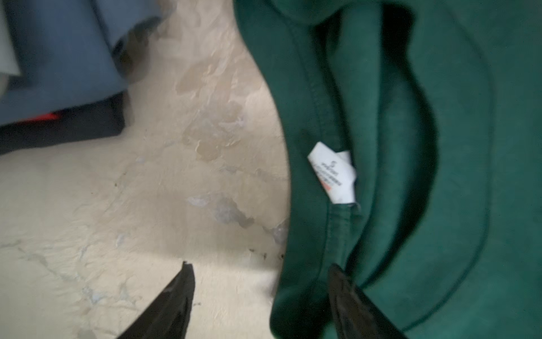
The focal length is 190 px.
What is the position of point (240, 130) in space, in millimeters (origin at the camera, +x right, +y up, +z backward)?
(-12, 18, -108)

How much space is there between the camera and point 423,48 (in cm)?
7.6

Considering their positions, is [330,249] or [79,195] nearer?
[330,249]

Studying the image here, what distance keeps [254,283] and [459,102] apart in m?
0.132

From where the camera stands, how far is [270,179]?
0.109 meters

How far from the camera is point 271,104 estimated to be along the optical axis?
0.104 meters

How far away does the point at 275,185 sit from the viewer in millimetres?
109

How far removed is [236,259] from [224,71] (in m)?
0.104

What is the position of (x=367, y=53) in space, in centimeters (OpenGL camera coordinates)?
(4.3, 4.2, -7.7)

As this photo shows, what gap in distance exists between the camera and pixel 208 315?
123 millimetres

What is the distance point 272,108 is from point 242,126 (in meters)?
0.019

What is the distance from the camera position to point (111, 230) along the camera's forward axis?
0.125m

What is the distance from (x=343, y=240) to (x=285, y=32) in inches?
4.11

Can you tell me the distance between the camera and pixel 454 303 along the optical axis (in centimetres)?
8.6

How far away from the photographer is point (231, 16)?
10.2 centimetres

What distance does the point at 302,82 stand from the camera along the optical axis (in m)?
0.098

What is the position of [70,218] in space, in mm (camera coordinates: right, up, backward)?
(-129, -34, -128)

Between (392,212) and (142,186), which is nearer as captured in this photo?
(392,212)

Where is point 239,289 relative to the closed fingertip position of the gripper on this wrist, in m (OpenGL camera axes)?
(-0.013, -0.022, -0.024)

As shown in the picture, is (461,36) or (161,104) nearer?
(461,36)

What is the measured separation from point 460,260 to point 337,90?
0.297 ft

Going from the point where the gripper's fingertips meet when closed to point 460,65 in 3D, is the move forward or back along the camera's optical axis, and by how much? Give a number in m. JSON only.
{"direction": "back", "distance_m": 0.019}

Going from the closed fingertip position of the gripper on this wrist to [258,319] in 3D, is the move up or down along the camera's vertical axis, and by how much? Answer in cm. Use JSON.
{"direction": "down", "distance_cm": 4.0}

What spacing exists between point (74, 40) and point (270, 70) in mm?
88

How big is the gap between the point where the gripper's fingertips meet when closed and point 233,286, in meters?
0.036

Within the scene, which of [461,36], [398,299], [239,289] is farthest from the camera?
[239,289]

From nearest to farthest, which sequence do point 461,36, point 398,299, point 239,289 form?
point 461,36
point 398,299
point 239,289
